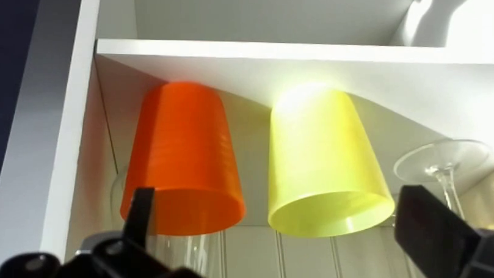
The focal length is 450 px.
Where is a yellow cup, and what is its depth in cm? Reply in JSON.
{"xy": [320, 154], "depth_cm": 26.7}
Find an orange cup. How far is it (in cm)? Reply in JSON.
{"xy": [185, 152], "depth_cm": 25.7}
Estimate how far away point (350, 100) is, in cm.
30.6
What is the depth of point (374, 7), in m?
0.557
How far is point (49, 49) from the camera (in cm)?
67.2
